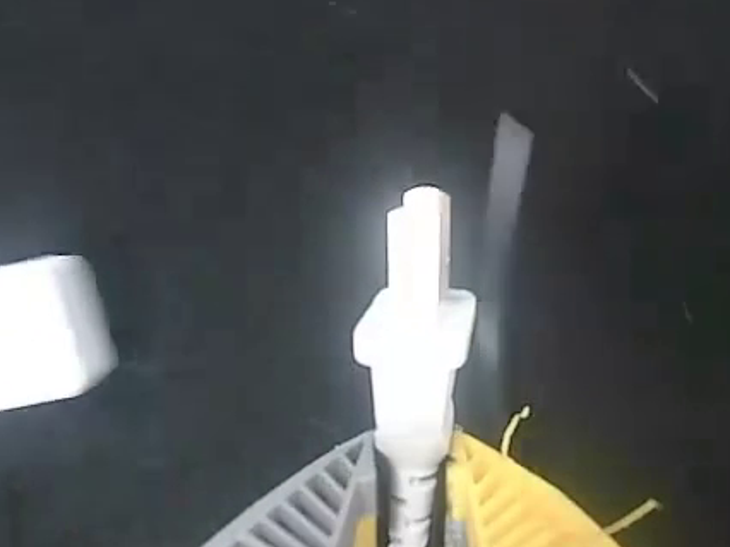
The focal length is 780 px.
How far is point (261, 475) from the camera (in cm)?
20.5
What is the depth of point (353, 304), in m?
0.20
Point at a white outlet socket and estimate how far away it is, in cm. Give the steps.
Position in the image: (26, 331)
Opposite edges: (6, 266), (34, 404)
Span in pixels = √((34 - 6)² + (404 - 266)²) = 141 px
Actual span ≈ 3.1 cm
Depth = focal length × actual span / span in pixels = 780 × 3.1 / 141 = 17.1 cm
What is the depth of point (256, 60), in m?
0.18
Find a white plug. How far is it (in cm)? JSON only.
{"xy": [412, 335], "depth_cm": 11.1}
